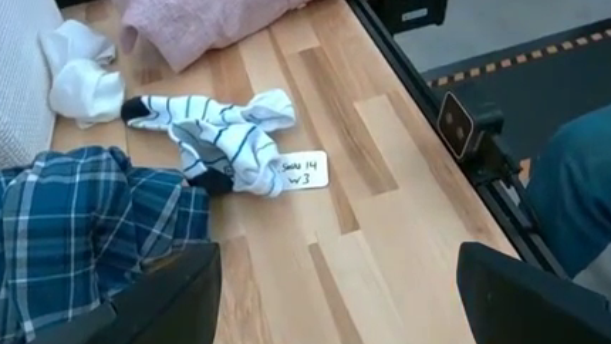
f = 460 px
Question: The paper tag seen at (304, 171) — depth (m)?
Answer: 0.402 m, roughly.

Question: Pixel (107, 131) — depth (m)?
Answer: 0.459 m, roughly.

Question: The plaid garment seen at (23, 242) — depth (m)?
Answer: 0.260 m, roughly.

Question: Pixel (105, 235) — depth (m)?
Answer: 0.291 m, roughly.

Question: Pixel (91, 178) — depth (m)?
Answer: 0.286 m, roughly.

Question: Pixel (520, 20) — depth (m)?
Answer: 1.794 m, roughly.

